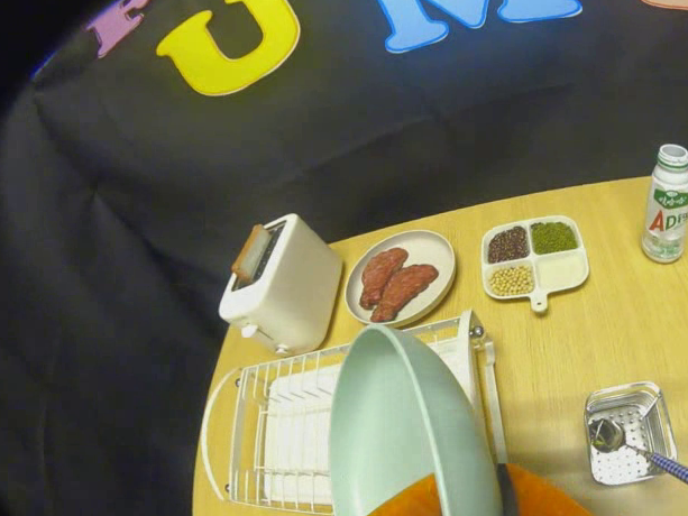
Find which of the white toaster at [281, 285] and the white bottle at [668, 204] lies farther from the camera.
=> the white toaster
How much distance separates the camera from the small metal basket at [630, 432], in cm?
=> 24.4 cm
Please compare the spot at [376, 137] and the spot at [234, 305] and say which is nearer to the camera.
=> the spot at [234, 305]
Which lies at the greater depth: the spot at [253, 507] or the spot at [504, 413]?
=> the spot at [253, 507]
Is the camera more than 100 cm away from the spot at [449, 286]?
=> nope
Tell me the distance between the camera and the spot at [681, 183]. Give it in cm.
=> 27.5 cm
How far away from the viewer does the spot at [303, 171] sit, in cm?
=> 77.2 cm
